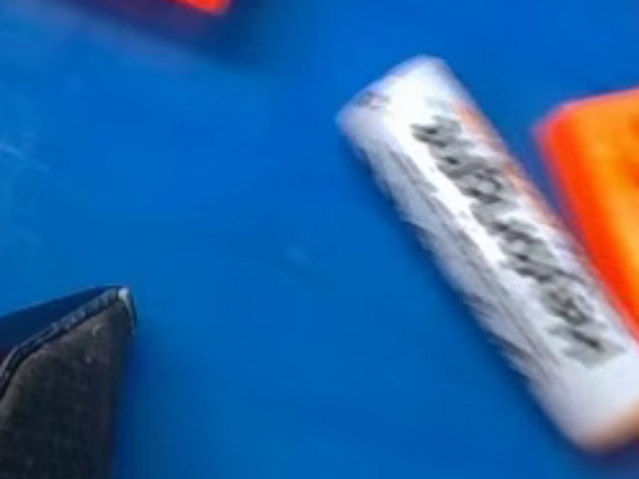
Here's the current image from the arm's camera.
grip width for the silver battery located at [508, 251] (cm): 1.4
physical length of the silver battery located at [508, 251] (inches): 1.9
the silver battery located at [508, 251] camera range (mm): 109
